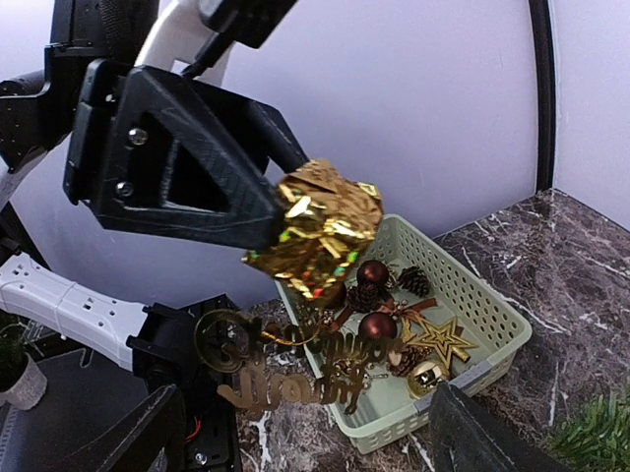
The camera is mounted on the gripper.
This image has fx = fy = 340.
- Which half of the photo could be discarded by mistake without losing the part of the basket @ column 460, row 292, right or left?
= left
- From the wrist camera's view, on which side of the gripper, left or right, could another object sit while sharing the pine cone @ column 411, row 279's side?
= right
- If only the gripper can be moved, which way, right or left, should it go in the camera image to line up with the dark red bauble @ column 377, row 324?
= right
